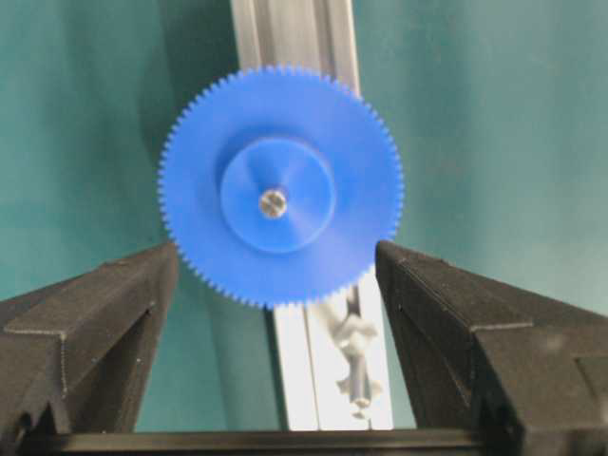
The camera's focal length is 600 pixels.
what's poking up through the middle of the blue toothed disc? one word Shaft
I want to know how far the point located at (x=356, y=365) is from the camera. The z-distance from the camera to the point located at (x=356, y=365) is 34.8 centimetres.
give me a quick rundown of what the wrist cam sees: A blue toothed wheel with a raised hub sits over a silvery metal strip on a teal surface. Two dark gripper fingers reach in from the lower left and right, joined by a dark bar along the bottom edge. A small metal piece is also visible on the strip below the wheel.
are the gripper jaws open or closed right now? The jaws are open, with a clear gap between them.
